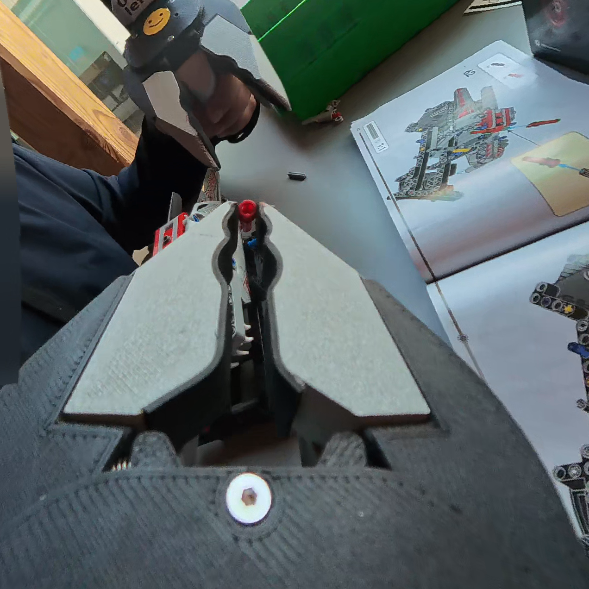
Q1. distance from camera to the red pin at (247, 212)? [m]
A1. 0.140

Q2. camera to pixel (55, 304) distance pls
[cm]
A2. 31.0

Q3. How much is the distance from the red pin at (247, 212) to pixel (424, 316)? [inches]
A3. 4.7

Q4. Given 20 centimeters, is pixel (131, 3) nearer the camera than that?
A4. no

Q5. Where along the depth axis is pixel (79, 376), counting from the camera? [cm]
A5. 6.9

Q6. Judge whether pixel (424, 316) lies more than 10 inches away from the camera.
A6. no

